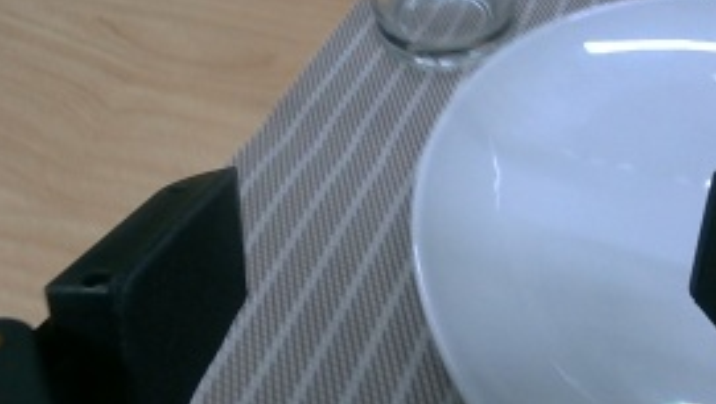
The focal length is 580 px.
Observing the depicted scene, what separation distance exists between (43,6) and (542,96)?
250mm

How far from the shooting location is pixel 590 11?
0.206m

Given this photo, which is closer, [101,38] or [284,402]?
[284,402]

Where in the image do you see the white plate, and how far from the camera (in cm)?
(606, 236), 16.9 cm

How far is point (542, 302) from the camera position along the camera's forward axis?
0.157m

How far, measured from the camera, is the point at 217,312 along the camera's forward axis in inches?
3.47

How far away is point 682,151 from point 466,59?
85mm

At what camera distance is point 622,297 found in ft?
0.513

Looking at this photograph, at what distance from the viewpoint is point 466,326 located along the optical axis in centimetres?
14.4

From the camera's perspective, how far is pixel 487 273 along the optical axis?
0.157 metres

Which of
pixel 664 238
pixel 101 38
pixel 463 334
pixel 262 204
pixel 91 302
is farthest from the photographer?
pixel 101 38

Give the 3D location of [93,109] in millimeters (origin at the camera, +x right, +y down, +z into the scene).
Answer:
(-107, -38, 242)

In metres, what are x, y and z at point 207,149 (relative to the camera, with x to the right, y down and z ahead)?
(-0.056, -0.020, 0.219)

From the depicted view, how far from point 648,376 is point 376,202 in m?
0.095

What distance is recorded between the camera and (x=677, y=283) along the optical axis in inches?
6.16

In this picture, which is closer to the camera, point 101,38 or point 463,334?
point 463,334

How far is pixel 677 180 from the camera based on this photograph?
176 mm

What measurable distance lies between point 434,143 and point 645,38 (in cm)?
9.7
